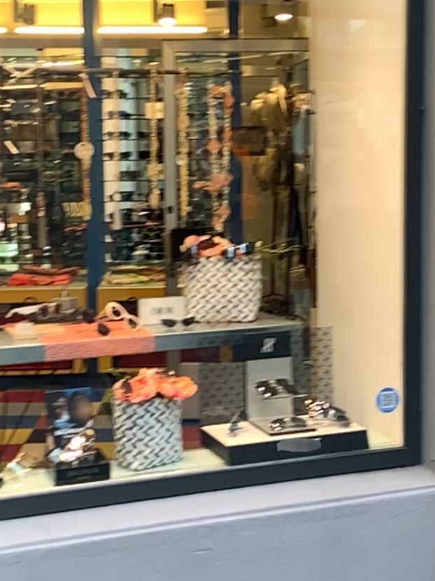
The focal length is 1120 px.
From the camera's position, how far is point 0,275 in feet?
13.0

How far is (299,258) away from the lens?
14.7 feet

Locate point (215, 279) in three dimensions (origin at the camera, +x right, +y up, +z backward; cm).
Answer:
(0, 4, -422)

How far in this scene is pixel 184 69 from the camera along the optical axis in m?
4.06

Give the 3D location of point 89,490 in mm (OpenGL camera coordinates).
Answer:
(-399, -625, -3587)

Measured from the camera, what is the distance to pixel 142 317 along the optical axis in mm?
4138

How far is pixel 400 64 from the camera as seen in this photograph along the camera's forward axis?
12.4ft

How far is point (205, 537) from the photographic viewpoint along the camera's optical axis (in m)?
3.55

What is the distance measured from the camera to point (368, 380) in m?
4.19

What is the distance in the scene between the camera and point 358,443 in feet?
13.1

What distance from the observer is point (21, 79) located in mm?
3873
